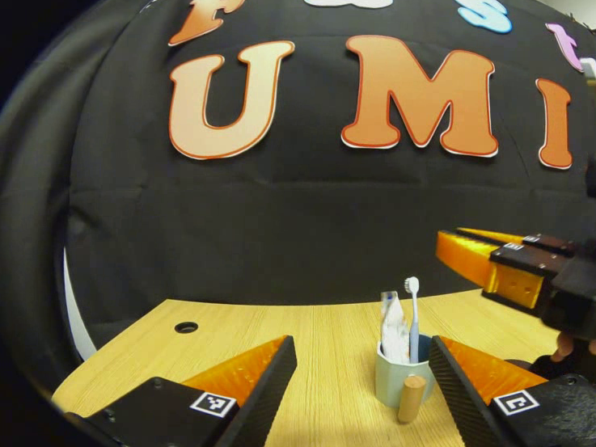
(1) I want to know how far the pale blue-grey cup seen at <395, 381> is from the camera.
Solution: around 251 millimetres
(2) From the viewpoint of this shot, is the surface at <264, 104> under 800 millimetres away?
Solution: yep
(3) The surface at <414, 347>: less than 600 millimetres from camera?
Solution: yep
(4) Give me the range from the camera to the surface at <309, 267>.
Solution: around 580 millimetres
(5) please estimate depth for the surface at <234, 323>
Solution: around 544 millimetres
(6) What's the distance to the surface at <314, 278> from the camera position?
Solution: around 583 millimetres
(7) Checking: how far is the surface at <267, 276> from my camera right now?
Solution: around 596 millimetres
